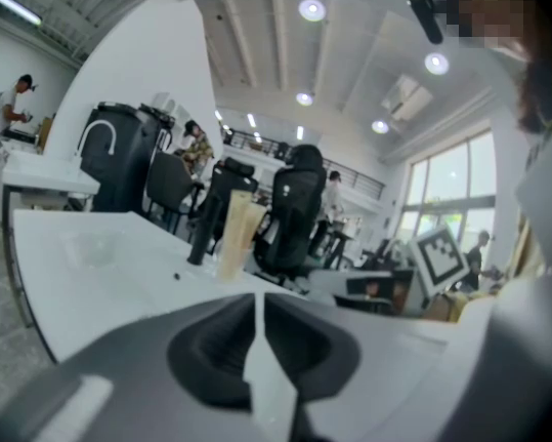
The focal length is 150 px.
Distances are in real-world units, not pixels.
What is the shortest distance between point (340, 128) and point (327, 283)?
7.094 metres

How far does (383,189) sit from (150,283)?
24.189 ft

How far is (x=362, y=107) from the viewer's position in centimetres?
471.5

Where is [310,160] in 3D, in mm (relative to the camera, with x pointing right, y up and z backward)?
(207, 350, -860)

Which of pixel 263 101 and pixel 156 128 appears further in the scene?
pixel 263 101

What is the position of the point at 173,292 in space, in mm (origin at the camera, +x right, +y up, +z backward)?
(-186, -136, -235)

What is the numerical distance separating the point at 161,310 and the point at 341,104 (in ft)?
24.753

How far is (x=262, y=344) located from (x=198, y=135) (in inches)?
86.28

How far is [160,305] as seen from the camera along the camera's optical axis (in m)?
0.191

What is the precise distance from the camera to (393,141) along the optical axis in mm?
5195

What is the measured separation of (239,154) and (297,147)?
5608 mm

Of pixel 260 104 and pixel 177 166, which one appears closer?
pixel 177 166

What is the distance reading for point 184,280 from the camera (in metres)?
0.286

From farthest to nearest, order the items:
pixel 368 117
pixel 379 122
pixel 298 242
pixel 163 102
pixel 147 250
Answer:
pixel 368 117, pixel 379 122, pixel 163 102, pixel 298 242, pixel 147 250

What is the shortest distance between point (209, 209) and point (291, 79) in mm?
7376

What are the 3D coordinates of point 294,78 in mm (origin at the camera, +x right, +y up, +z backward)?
(893, 5672, -4847)

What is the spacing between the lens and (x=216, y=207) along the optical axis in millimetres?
360

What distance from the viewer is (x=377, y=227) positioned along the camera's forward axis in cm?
542.3

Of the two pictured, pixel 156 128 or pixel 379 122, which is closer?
pixel 156 128

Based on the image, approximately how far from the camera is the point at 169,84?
166.3cm

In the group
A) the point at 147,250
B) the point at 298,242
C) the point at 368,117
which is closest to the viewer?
the point at 147,250

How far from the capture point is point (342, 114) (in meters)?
5.444

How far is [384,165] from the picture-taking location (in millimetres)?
5676
